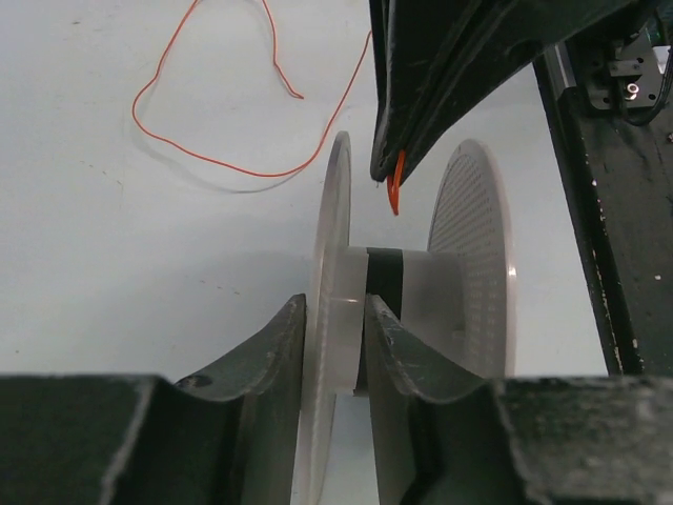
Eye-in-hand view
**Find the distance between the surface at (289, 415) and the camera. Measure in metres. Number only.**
0.097

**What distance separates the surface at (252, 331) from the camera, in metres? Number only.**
0.330

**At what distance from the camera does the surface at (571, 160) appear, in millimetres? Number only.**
367

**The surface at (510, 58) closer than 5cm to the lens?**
no

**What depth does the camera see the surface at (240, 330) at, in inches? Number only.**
13.0

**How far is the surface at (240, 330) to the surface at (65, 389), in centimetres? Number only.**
30.6

